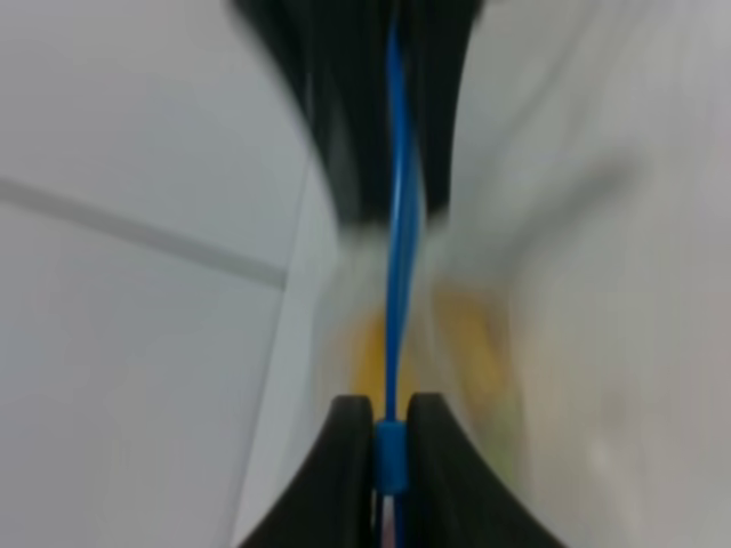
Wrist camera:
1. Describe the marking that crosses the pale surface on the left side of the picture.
A straight grey diagonal line
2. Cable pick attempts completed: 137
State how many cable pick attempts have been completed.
137 cable pick attempts have been completed.
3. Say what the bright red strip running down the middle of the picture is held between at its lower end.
The strip is blue, not red; it's between dark gripper fingers.
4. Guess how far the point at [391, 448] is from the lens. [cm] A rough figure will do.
The depth is 11 cm.
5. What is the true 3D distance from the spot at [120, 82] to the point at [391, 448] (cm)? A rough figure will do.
They're about 39 cm apart.
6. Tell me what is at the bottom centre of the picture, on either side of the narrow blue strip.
It is a pair of dark gripper fingers.
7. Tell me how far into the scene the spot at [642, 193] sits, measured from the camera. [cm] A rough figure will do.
It's about 24 cm away.
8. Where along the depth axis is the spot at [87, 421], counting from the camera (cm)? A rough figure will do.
Around 40 cm.
